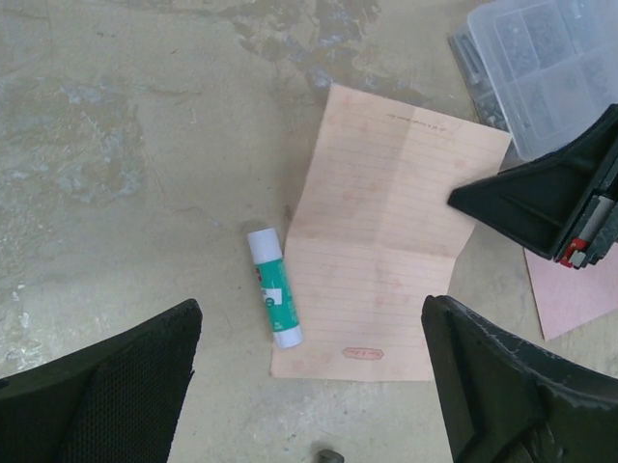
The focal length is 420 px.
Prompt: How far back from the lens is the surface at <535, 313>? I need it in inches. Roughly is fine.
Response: about 15 inches

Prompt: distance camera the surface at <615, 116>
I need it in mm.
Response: about 224 millimeters

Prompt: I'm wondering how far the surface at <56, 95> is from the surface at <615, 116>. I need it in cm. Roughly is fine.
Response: about 33 centimeters

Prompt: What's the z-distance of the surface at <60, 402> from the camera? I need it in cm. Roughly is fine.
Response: about 7 centimeters

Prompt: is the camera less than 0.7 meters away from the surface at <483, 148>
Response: yes

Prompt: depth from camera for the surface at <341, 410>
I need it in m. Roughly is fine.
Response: about 0.31 meters

